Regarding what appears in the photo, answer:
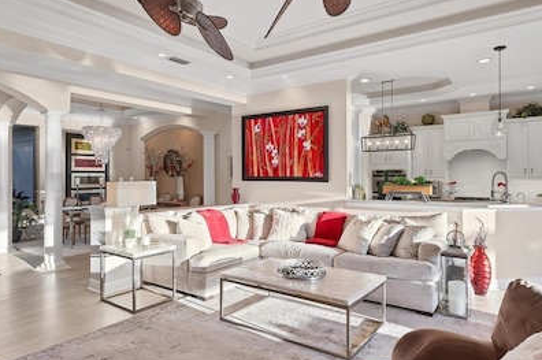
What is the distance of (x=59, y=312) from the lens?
12.7 ft

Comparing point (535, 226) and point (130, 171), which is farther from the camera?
point (130, 171)

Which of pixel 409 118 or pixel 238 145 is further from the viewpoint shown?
pixel 409 118

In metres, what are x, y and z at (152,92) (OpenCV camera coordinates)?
(-1.97, -1.46, 6.48)

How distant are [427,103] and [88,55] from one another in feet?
20.9

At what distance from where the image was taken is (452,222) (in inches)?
192

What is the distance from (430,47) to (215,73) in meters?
2.81

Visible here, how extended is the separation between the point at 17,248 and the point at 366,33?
681 cm

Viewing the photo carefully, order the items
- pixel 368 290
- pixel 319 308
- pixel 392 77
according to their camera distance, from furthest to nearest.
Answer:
pixel 392 77
pixel 319 308
pixel 368 290

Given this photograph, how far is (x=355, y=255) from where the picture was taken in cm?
439

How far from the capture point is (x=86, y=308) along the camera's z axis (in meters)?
4.00

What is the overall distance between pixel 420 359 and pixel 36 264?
5795 millimetres

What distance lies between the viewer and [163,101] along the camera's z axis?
7069mm

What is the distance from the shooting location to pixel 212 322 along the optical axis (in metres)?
3.65

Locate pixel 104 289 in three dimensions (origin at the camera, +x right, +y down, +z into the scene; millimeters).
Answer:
(-1866, 1217, 4435)

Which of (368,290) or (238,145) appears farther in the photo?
(238,145)

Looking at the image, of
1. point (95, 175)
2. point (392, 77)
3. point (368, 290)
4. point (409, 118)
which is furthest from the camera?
point (95, 175)

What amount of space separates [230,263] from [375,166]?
16.0 feet

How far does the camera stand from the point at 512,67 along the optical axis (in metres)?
5.49

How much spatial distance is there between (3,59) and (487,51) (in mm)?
5556

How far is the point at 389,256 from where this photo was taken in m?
4.36

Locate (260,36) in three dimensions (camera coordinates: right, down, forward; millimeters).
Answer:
(-133, -1767, 4805)

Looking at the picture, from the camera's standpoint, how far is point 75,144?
964 cm
